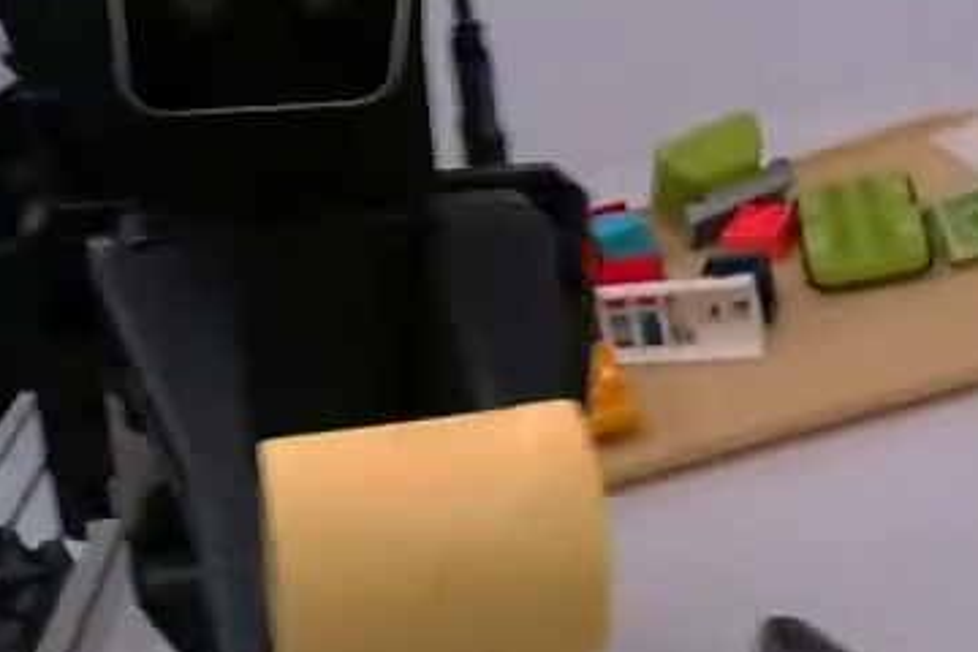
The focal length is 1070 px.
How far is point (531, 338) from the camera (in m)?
0.15
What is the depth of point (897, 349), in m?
0.49
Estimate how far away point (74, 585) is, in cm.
53.9
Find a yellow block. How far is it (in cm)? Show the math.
Pixel: (433, 544)
Endpoints: (276, 645), (608, 603)
Size in the image = √((608 - 276)² + (645 - 603)²) = 335 px
True size ≈ 3.4 cm
Distance from the camera = focal length · true size / size in the image = 1070 · 3.4 / 335 = 10.9 cm
